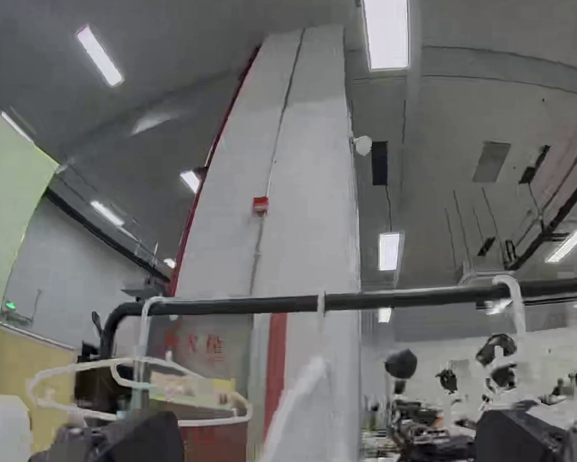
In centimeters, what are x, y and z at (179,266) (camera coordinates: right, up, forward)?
(-68.7, -20.2, 174.4)

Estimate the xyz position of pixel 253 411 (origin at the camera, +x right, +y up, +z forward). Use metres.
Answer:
(-0.151, -0.663, 0.938)

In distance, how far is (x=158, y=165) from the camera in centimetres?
493.1

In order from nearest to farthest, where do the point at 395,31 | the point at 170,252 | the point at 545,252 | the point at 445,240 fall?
the point at 395,31
the point at 545,252
the point at 445,240
the point at 170,252

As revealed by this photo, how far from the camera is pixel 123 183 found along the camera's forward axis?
5306 mm

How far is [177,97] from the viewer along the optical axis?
431.9 centimetres

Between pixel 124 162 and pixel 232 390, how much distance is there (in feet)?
17.042

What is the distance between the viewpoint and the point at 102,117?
464.9 centimetres

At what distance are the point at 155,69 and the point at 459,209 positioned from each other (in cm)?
572.8

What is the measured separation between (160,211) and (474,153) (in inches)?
235.33

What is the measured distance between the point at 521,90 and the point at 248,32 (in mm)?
3644

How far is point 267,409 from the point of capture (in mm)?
950

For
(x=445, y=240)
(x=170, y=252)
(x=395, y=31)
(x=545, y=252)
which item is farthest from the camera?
(x=170, y=252)

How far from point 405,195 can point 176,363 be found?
15.145 feet

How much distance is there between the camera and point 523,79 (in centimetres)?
258.0

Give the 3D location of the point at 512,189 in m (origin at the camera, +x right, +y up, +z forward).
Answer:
(3.911, 0.918, 4.124)

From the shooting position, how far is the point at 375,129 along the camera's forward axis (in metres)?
3.743

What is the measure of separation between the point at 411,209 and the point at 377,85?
102.03 inches

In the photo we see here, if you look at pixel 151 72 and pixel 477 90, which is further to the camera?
pixel 151 72

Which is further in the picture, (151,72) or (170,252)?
(170,252)

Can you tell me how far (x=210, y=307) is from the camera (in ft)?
1.344

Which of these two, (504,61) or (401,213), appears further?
(401,213)

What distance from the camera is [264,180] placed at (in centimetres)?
188.7
